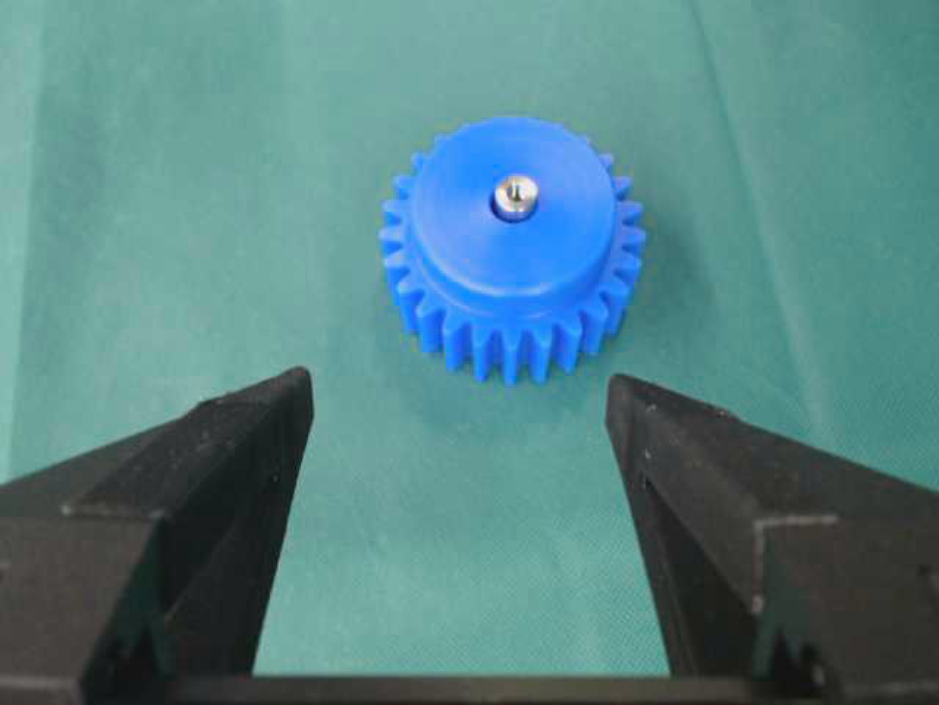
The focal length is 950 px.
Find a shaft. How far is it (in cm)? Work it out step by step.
Position in the image: (514, 196)
Opposite edges: (493, 198), (537, 198)
Span in the image = 537 - 493 = 44 px
Real span: about 1.2 cm
Depth = focal length * real span / span in the image = 950 * 1.2 / 44 = 25.9 cm
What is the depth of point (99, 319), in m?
0.307
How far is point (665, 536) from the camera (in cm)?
13.7
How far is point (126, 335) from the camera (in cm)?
30.5
